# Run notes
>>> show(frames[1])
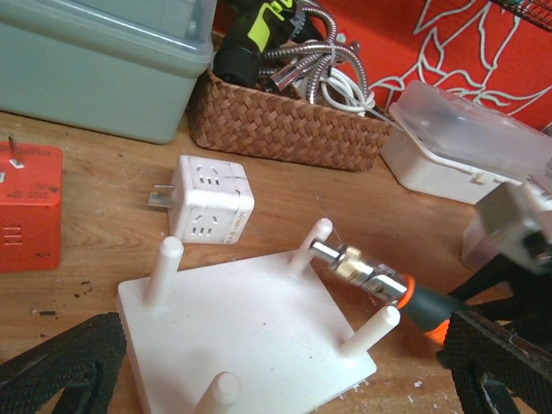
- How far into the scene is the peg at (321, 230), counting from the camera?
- I'd say 10.1 inches.
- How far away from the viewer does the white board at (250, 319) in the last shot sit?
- About 9.5 inches.
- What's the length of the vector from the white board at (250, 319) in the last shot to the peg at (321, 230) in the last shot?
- About 3.3 inches apart.
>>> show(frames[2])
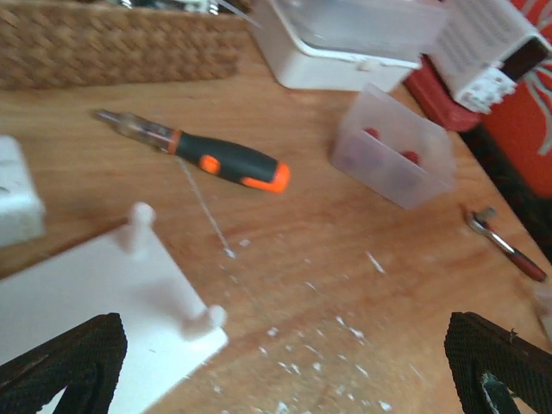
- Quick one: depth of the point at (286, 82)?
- It's 18.3 inches away.
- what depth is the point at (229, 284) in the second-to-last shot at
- The depth is 10.0 inches.
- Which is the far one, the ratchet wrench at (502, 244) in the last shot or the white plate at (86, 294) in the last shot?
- The ratchet wrench, by depth.
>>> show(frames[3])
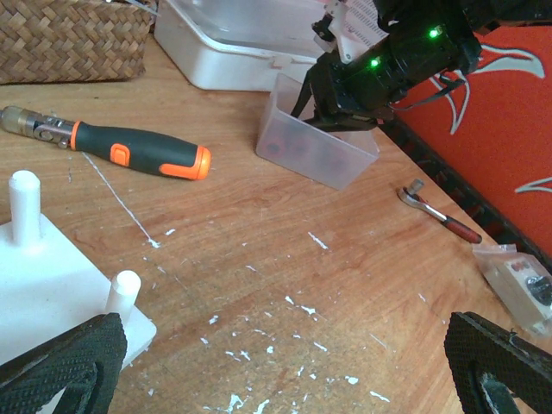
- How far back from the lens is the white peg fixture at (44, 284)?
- The white peg fixture at (44, 284) sits about 8.0 inches away.
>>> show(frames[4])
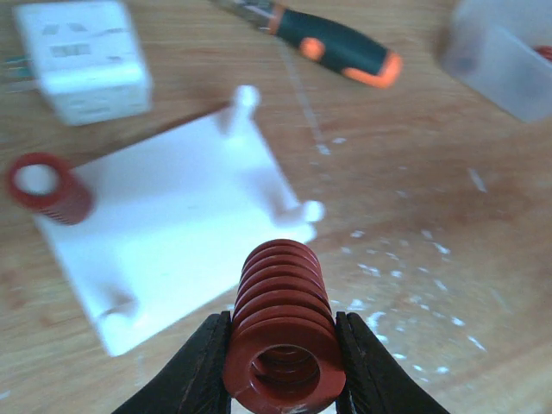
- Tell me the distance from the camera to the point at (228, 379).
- Its depth is about 3.3 inches.
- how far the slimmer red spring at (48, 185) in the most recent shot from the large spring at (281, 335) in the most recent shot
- The distance is about 5.8 inches.
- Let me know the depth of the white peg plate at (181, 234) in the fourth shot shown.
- 9.1 inches from the camera.
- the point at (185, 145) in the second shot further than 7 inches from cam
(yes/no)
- Yes
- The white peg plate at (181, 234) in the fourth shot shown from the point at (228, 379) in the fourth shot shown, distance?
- About 6.3 inches.
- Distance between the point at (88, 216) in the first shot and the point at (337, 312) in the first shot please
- 8.5 inches
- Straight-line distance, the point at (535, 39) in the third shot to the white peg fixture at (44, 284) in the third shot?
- The distance is about 30.0 inches.
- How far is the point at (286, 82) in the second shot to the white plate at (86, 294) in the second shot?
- The distance is about 14.3 inches.
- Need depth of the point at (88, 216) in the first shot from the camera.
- 10.5 inches.
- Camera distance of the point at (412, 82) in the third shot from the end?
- 25.0 inches or so.
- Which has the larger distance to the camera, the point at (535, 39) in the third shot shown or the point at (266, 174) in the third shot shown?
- The point at (535, 39) in the third shot shown lies farther out.
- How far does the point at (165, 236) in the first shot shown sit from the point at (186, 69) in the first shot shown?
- 5.8 inches or so.
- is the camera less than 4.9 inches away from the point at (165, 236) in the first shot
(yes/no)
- No
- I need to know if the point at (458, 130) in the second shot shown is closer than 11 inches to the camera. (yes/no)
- No
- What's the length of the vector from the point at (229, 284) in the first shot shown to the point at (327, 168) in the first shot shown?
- About 11.0 inches.
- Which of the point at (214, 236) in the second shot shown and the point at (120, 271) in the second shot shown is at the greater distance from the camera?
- The point at (214, 236) in the second shot shown is the more distant one.
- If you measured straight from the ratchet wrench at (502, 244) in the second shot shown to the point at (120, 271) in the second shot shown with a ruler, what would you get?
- roughly 20.7 inches
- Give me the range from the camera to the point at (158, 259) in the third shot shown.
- About 10.5 inches.
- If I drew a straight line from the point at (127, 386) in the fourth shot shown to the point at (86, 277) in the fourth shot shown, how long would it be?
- The distance is about 3.0 inches.
